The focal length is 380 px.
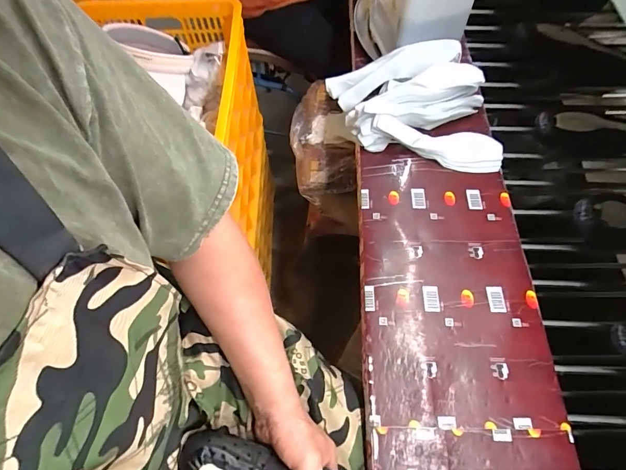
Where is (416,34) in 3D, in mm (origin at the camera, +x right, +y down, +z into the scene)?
(203, -391, 730)

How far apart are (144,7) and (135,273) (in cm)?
99.9

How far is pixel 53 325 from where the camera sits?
0.202 m

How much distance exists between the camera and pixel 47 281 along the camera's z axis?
194 mm

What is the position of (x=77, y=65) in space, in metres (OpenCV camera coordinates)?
(-0.128, -0.092, 0.205)

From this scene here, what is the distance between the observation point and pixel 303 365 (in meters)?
0.491

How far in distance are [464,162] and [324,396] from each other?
1.483 ft

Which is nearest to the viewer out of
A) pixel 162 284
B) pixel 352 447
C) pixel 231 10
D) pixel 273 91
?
pixel 162 284

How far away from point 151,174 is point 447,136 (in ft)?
1.791

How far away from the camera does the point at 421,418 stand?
0.474m

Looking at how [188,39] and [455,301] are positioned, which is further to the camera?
[188,39]

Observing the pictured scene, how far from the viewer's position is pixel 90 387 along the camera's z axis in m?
0.228

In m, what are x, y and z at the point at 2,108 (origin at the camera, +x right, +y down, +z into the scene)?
(-0.145, -0.059, 0.177)

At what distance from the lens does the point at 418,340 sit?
1.707 ft

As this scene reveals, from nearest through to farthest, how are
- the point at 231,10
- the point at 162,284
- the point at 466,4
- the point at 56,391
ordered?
the point at 56,391, the point at 162,284, the point at 466,4, the point at 231,10

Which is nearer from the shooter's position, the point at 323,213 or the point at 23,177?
the point at 23,177

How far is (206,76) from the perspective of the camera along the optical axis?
2.975ft

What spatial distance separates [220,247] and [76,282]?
18.4cm

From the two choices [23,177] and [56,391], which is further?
[56,391]

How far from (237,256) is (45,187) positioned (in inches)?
8.75

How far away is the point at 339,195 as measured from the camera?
0.883 metres

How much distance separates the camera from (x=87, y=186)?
0.730 ft

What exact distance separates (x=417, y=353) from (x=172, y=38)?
928 mm
